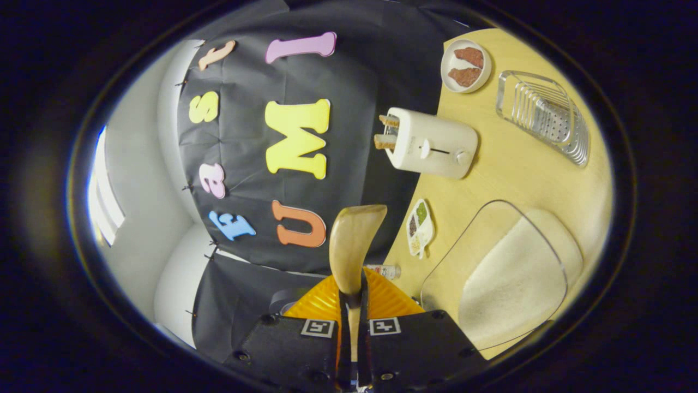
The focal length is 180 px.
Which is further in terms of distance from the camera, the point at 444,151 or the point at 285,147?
the point at 285,147

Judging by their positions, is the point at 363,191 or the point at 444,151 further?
the point at 363,191

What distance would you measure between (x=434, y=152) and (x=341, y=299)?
30.3 centimetres

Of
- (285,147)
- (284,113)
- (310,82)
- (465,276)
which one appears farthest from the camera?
(285,147)

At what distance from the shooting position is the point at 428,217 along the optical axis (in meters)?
0.48

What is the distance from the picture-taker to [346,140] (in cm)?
64.5

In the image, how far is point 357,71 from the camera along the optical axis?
0.47 metres

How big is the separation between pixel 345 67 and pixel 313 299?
71.4cm

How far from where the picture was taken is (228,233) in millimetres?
1019

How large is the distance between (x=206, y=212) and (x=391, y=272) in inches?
49.83

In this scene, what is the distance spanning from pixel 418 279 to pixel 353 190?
0.48 m

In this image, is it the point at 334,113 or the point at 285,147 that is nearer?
the point at 334,113

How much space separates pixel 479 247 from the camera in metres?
0.26

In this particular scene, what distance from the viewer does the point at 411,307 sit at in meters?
0.08

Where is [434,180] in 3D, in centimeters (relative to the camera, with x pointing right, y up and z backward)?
(26.3, 6.8, -50.1)

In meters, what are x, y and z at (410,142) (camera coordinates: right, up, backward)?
(0.109, 0.117, -0.286)

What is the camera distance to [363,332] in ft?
0.20

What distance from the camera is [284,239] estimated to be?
0.99 meters

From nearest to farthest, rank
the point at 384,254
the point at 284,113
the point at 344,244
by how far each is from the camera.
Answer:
1. the point at 344,244
2. the point at 284,113
3. the point at 384,254

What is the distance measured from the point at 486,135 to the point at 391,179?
470mm

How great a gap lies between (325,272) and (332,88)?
1181 mm

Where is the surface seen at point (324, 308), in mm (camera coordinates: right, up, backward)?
(-15, -73, -84)

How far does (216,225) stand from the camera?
998mm
